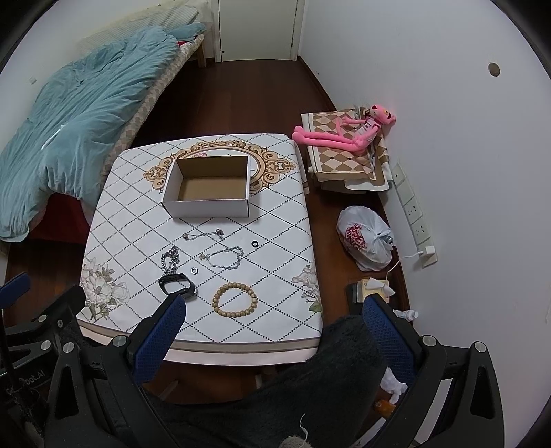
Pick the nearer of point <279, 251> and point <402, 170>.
point <279, 251>
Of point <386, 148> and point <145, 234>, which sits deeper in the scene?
point <386, 148>
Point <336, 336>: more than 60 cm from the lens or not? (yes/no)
No.
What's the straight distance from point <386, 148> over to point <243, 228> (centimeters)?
80
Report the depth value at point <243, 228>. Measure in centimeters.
45
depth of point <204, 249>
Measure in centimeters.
42
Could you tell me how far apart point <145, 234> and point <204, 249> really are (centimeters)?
15
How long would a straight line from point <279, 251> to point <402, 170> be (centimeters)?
68
